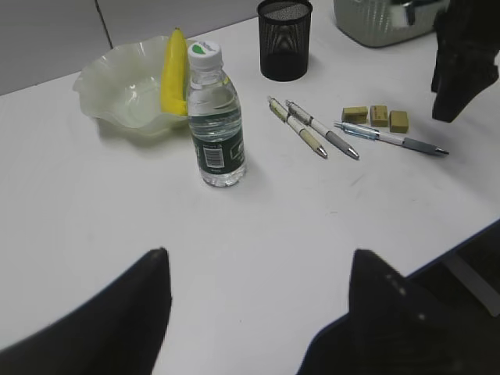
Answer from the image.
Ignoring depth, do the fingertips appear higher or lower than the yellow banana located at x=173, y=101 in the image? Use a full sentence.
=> In the image, the fingertips appear lower than the yellow banana located at x=173, y=101.
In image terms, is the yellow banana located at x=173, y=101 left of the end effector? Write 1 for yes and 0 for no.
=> 1
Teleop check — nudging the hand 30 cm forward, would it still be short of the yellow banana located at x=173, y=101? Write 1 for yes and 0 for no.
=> 1
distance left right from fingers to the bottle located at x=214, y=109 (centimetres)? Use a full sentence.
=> I need to move sideways to line up with the bottle located at x=214, y=109, and the move is 4.1 cm to the left.
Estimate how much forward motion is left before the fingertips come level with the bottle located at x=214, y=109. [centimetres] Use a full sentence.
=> Along where the gripper points, the separation between its tips and the bottle located at x=214, y=109 is 28.6 cm.
